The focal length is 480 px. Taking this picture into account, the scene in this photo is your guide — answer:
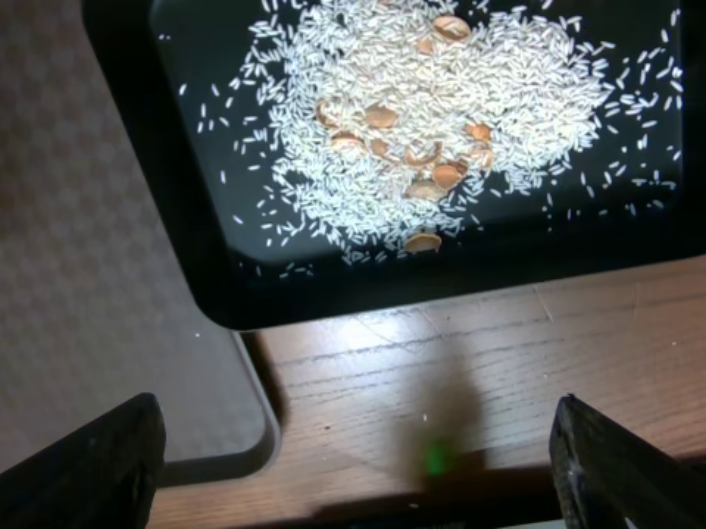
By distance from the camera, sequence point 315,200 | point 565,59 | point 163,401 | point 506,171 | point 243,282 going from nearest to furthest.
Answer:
point 565,59 < point 506,171 < point 315,200 < point 243,282 < point 163,401

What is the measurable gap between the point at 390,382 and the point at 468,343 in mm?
58

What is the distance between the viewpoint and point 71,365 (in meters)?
0.34

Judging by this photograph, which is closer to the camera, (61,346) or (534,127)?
(534,127)

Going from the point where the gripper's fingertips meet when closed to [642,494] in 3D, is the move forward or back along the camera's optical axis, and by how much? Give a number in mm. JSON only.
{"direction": "back", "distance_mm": 25}

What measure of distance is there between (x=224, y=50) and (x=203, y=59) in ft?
0.04

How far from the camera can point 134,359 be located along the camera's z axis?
33.1 centimetres

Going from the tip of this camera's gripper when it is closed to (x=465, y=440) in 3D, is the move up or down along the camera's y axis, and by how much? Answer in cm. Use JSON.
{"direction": "down", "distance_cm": 8.5}

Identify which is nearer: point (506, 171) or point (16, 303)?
point (506, 171)

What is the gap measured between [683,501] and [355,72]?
22.2cm

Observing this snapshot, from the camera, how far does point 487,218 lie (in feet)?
0.85

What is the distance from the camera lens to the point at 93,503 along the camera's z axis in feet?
0.26

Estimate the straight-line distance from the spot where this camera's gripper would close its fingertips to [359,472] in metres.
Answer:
0.28

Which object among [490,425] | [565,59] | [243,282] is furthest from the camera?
[490,425]

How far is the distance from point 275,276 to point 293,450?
5.52 inches

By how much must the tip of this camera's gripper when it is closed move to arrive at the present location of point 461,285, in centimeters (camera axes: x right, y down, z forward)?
(5.7, -2.3, 15.4)

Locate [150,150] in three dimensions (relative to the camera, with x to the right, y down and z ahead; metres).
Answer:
(-0.103, -0.058, 0.242)

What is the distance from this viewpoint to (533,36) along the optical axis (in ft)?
0.73

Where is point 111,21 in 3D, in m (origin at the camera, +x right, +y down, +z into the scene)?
(-0.114, -0.114, 0.221)

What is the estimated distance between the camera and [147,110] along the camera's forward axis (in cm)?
24.2

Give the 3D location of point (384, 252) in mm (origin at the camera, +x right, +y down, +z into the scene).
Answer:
(18, -7, 276)

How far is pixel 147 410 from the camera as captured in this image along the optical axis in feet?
0.32

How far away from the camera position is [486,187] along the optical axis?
0.25 metres

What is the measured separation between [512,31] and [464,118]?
4.4cm

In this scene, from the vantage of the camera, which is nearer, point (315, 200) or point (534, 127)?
point (534, 127)

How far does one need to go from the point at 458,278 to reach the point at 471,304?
37 millimetres

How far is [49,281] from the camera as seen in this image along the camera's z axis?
12.43 inches
